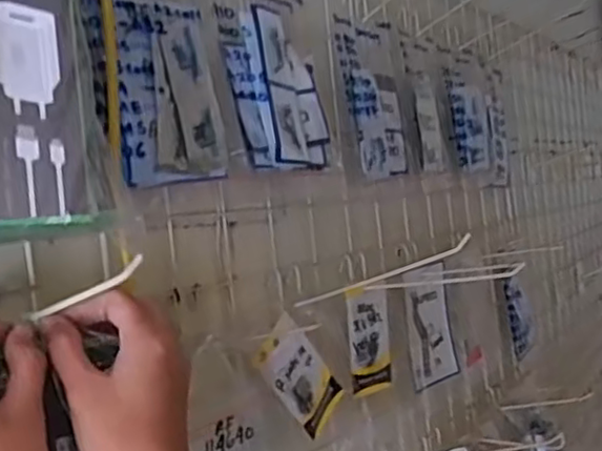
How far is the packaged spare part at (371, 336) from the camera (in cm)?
70.9
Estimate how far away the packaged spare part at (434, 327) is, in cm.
79.7
